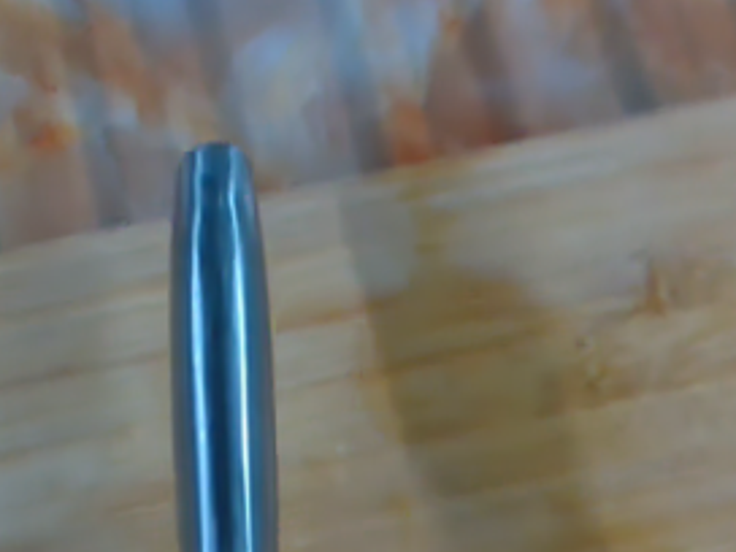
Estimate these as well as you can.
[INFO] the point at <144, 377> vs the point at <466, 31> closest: point at <144, 377>
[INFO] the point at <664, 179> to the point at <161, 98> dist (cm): 14.9
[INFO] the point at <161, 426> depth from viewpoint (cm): 32.3
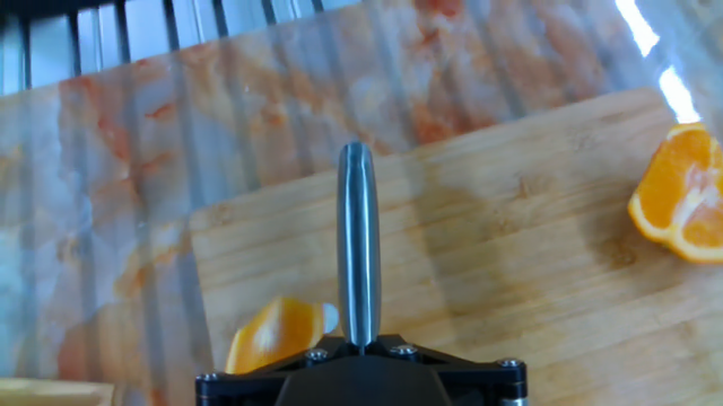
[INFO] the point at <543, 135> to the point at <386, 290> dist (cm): 15.3
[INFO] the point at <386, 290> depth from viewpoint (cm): 32.0
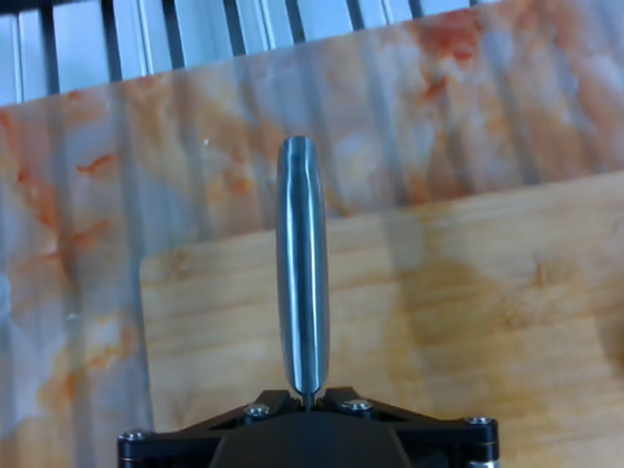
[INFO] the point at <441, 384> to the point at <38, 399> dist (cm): 21.9
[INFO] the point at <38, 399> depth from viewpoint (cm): 32.2
